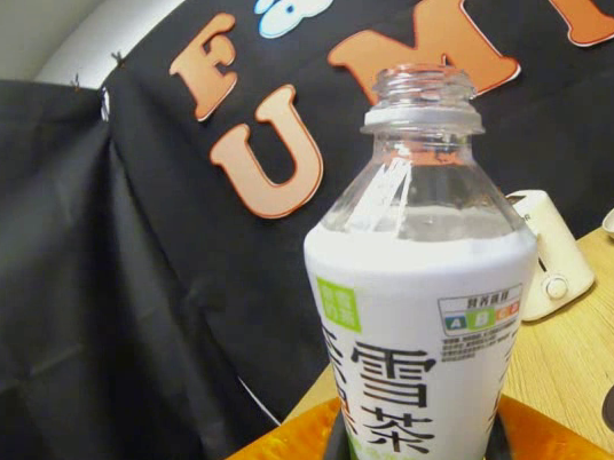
Given the small white appliance near x=556, y=261 and point x=579, y=349, the farther one from the lens is the small white appliance near x=556, y=261.
Given point x=530, y=41 and point x=291, y=279, the farther one from the lens is point x=291, y=279.
Given point x=315, y=390 and point x=543, y=350, the farther one from the lens is point x=315, y=390.
Given point x=427, y=401 and point x=305, y=203, the farther one from the lens is point x=305, y=203.
The distance separating point x=530, y=41 and the small white appliance near x=556, y=261 is roughly 60 cm.
A straight line from point x=315, y=390 to point x=305, y=203 would be 48 cm long.
